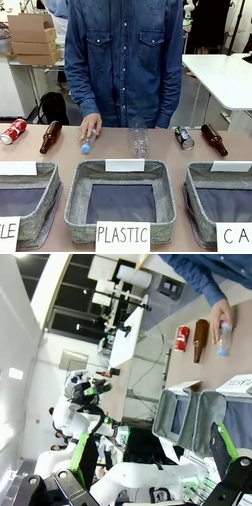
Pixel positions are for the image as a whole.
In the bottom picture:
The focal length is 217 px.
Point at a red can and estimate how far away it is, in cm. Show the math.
Position in the image: (182, 338)
Endpoints: (179, 350), (184, 326)
Apparent size = √((184 − 179)² + (350 − 326)²) = 25 px
Physical size ≈ 12.4 cm
Distance = focal length × physical size / apparent size = 217 × 12.4 / 25 = 107.6 cm
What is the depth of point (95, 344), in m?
5.741
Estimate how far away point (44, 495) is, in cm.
9.1
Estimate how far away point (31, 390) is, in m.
5.106
